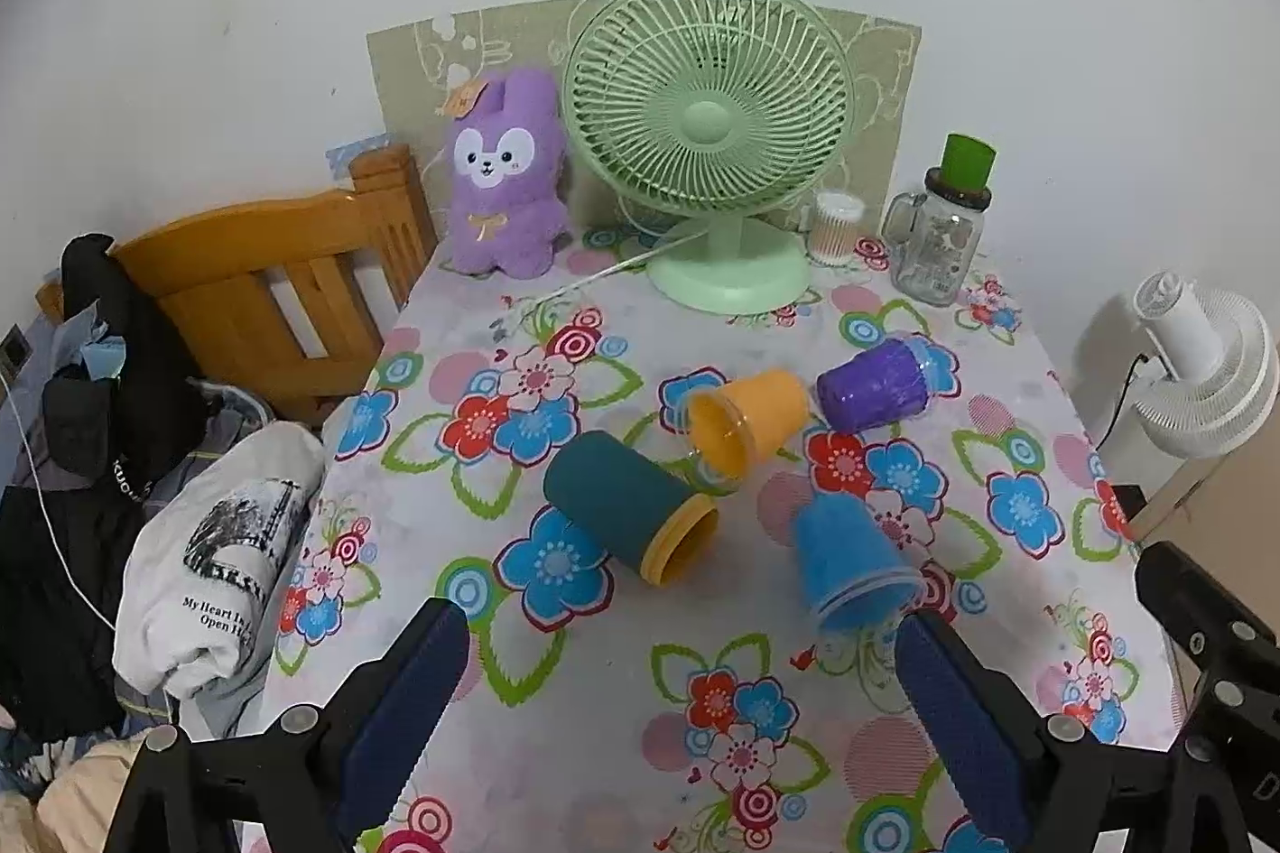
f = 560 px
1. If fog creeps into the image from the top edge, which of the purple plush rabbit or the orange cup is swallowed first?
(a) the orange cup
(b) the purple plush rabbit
b
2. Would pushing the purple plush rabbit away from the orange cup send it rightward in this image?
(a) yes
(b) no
b
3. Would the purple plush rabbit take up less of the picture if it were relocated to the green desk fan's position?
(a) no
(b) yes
a
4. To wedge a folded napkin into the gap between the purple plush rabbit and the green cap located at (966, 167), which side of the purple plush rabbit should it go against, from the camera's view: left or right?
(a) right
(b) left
a
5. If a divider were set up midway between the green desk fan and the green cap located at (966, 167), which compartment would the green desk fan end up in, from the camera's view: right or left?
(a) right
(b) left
b
